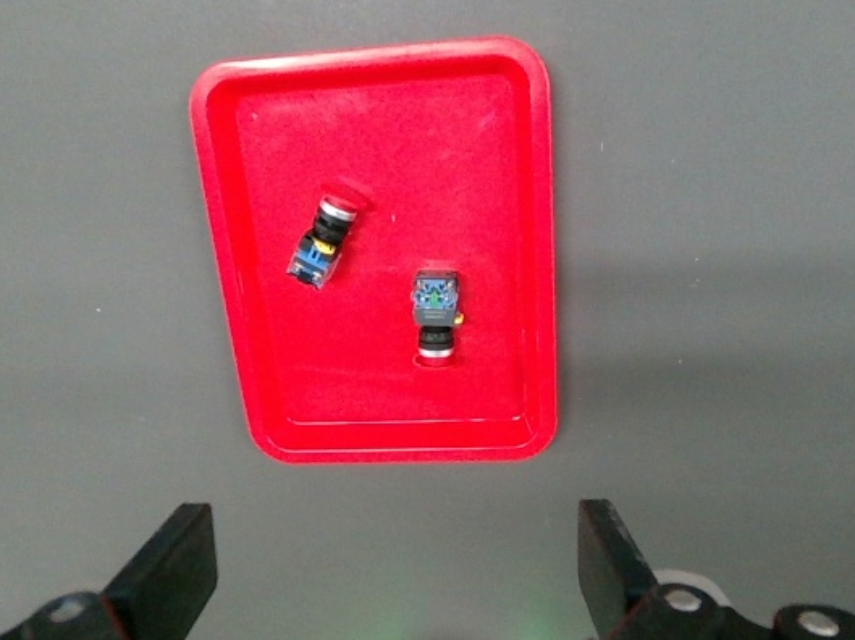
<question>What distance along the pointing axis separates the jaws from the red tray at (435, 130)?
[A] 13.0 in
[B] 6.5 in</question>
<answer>A</answer>
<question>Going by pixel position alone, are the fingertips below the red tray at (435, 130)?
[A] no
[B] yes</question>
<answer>B</answer>
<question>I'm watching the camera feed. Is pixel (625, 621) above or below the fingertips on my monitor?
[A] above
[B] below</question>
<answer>B</answer>
